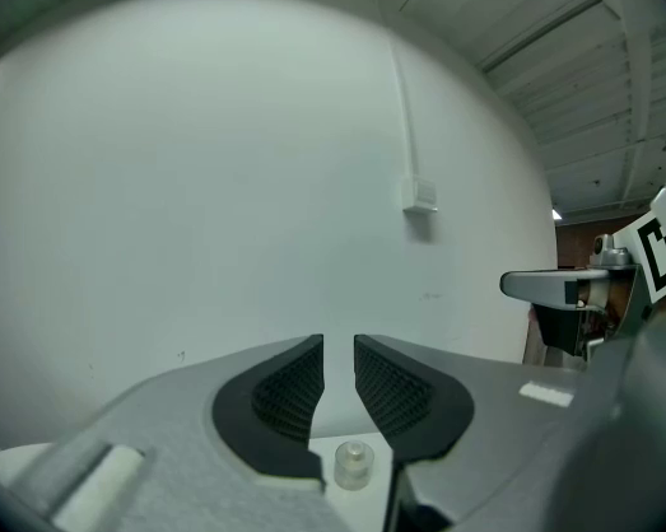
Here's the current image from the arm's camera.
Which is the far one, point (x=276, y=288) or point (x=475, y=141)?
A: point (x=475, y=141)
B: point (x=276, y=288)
A
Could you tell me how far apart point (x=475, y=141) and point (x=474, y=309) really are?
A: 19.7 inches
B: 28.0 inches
B
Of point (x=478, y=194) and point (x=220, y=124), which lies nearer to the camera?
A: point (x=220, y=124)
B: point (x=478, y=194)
A
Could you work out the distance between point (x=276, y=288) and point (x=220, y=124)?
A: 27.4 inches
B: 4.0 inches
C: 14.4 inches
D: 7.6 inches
C
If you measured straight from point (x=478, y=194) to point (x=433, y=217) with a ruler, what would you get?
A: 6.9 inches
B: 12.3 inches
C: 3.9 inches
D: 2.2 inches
B
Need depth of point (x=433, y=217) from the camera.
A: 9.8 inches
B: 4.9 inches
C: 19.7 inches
C
